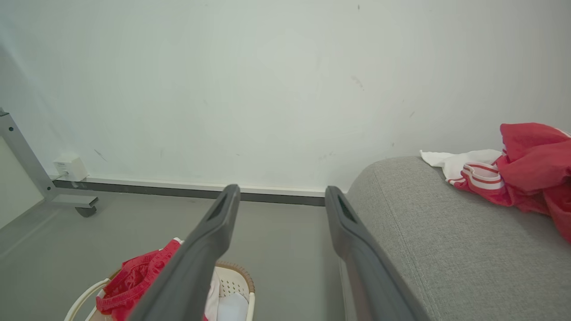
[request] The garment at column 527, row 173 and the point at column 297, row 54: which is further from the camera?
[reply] The point at column 297, row 54.
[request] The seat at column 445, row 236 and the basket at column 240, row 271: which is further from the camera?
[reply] The basket.
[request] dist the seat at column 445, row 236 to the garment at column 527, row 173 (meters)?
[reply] 0.109 m.
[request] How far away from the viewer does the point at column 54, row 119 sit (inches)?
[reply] 29.1 in.
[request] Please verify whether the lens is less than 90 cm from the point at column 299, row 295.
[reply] Yep.
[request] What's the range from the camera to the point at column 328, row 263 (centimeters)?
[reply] 60.9 cm.
